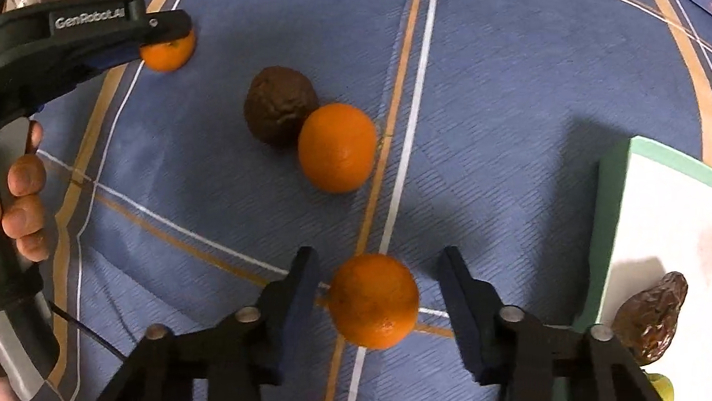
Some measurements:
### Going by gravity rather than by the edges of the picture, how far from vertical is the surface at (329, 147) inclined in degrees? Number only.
69

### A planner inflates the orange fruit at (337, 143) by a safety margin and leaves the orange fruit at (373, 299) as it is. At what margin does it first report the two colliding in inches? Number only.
1.1

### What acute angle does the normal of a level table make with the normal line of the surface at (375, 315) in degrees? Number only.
9

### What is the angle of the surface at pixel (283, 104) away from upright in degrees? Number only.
79

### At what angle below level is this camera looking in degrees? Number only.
75

